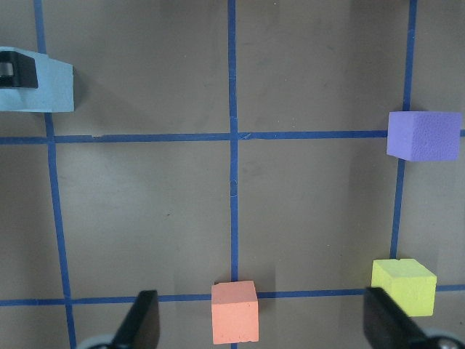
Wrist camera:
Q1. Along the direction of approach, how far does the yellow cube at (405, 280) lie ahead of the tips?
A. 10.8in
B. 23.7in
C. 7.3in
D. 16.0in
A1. A. 10.8in

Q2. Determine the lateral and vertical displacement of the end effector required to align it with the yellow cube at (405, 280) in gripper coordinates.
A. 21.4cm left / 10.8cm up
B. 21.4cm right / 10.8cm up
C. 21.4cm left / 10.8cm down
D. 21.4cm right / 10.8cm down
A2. D. 21.4cm right / 10.8cm down

